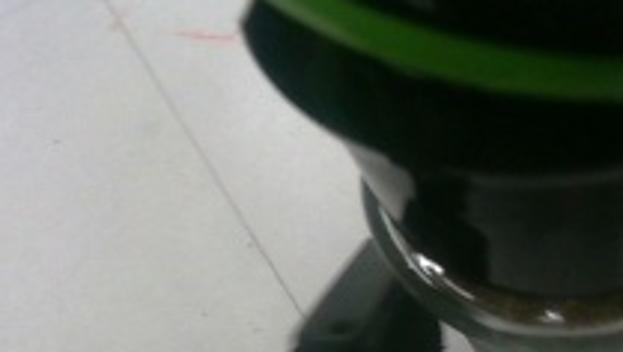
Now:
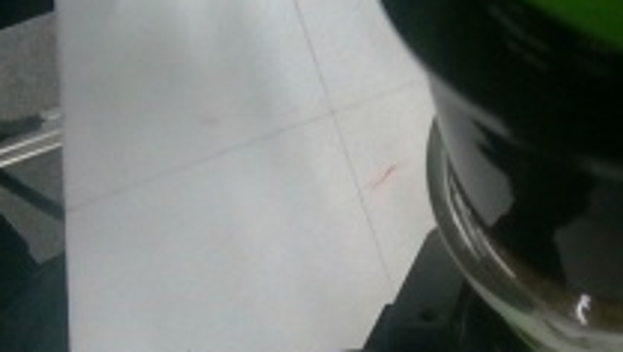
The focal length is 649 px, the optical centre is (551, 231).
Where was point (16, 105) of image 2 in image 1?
out of view
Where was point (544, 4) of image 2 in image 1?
on the gripper
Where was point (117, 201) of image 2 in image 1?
out of view
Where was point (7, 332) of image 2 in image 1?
out of view
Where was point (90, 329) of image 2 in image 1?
out of view
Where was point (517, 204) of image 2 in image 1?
on the gripper
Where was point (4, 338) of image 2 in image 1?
out of view
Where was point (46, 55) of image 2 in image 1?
out of view
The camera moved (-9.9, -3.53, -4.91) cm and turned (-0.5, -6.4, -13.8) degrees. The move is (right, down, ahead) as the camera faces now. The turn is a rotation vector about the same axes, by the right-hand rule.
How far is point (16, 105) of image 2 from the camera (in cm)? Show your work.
In image 1: out of view, so can't triangulate
Estimated depth ≈ 106.9 cm
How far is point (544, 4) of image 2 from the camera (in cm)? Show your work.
In image 1: it moves with the camera, so can't triangulate
Estimated depth ≈ 4.6 cm
